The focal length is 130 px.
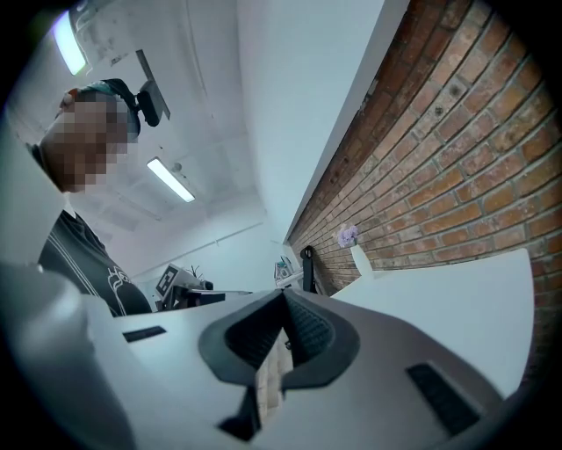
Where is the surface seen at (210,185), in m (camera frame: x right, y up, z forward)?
(-1.683, 0.909, 2.824)

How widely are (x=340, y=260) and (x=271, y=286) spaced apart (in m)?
2.185

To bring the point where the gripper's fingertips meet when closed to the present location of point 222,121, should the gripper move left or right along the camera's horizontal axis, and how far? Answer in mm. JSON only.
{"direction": "left", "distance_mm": 914}

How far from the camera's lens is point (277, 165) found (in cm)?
129.0

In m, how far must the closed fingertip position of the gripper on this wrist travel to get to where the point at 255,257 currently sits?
3.122

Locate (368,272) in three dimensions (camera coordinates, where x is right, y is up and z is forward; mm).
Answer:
(475, -266, 633)

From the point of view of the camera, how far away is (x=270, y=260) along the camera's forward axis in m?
3.074

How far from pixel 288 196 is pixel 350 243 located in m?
0.866

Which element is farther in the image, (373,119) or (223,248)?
(223,248)

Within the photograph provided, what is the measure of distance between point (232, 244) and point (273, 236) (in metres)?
1.042

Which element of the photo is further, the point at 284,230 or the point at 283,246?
the point at 283,246

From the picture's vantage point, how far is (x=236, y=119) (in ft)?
5.649

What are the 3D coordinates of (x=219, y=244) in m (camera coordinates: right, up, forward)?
(-1.546, -0.500, 3.104)

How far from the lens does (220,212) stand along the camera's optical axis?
338.2cm

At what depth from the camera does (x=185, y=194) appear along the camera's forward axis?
2.296m

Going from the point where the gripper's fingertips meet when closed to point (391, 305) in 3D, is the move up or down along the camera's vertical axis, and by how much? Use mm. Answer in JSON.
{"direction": "down", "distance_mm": 239}

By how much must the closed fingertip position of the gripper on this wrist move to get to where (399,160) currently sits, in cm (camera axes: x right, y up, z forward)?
(45.9, 30.2, 27.8)

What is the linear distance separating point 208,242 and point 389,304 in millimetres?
3544

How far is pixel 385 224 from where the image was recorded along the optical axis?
56.4 centimetres

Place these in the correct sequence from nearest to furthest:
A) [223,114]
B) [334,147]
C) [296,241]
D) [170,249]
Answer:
[334,147]
[223,114]
[296,241]
[170,249]

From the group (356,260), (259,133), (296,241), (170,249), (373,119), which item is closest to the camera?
(373,119)

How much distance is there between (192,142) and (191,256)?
2.593m

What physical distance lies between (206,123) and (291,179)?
1725mm

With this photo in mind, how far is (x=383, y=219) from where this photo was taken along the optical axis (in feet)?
1.857

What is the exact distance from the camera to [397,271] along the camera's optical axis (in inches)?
21.36

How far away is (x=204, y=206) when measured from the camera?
3379 mm

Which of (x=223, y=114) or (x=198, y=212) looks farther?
(x=198, y=212)
